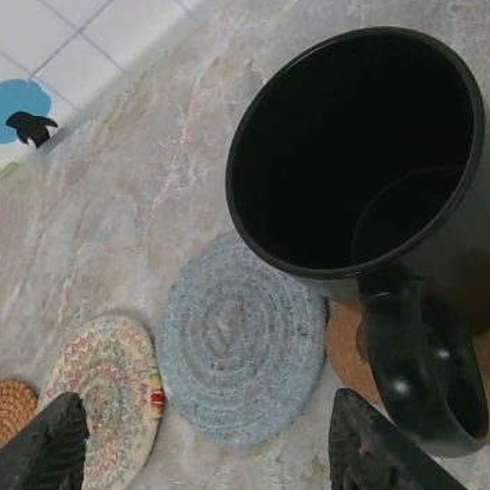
Stitching this image onto the right end of a panorama, would the cork coaster at (x=4, y=407) sit nearer the stitch line than the far edge? Answer: Yes.
If the camera image were accidentally flipped horizontally once, which side of the gripper would the black cup be on, left or right? Answer: Left.
If the gripper must move away from the black cup, should it shift right or left in this view? Answer: Left.
If the cork coaster at (x=4, y=407) slid sideways at a constant speed, which way, right or left, would get it out of the photo later? Answer: Right.
